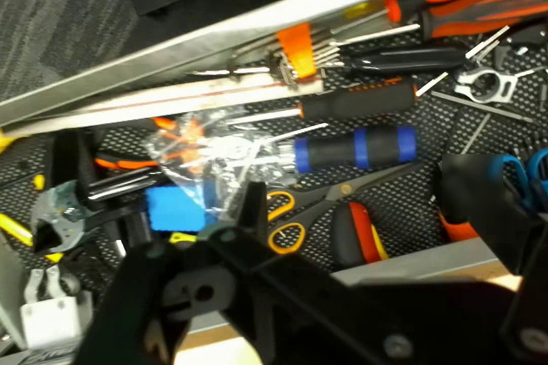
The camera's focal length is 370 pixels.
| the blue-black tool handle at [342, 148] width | 3.7 cm |
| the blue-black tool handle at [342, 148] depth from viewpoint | 37.0 cm |
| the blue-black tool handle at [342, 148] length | 12.4 cm |
